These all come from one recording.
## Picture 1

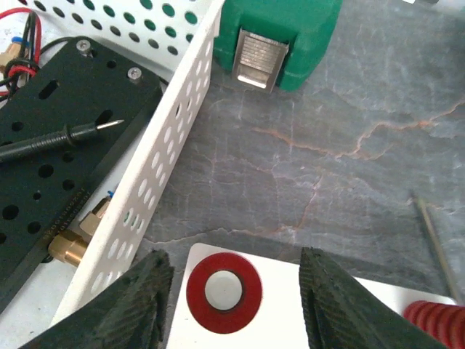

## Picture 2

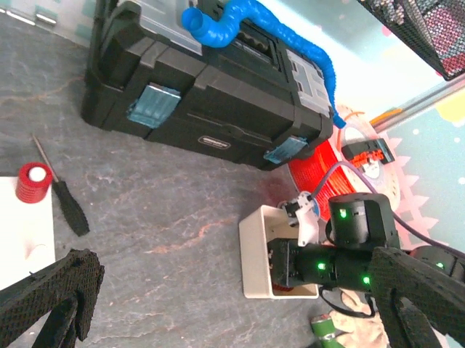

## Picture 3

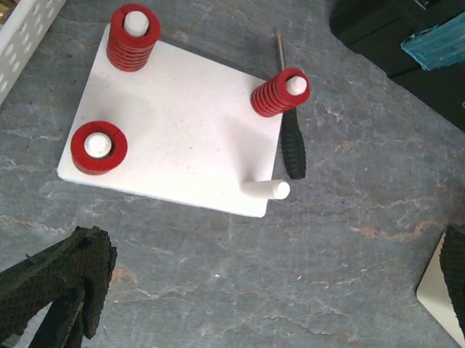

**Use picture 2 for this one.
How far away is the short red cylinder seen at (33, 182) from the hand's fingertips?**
29.1 cm.

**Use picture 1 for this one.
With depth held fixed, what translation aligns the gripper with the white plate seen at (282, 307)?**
2.5 cm right and 6.5 cm down.

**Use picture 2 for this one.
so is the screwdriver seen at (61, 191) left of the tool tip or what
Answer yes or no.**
Yes.

